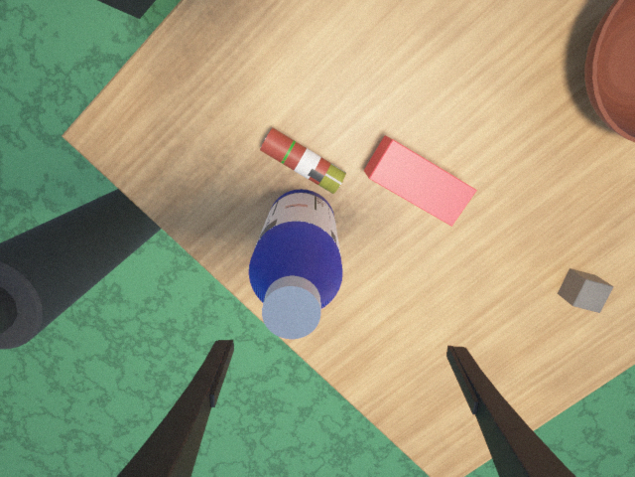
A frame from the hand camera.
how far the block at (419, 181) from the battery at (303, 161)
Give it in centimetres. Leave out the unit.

9.2

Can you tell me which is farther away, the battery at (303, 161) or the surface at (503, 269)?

surface at (503, 269)

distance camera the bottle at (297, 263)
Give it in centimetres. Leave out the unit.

23.7

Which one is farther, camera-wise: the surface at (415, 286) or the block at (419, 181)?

surface at (415, 286)

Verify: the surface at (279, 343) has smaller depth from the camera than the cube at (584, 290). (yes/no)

no

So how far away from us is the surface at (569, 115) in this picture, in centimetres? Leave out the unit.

35.1

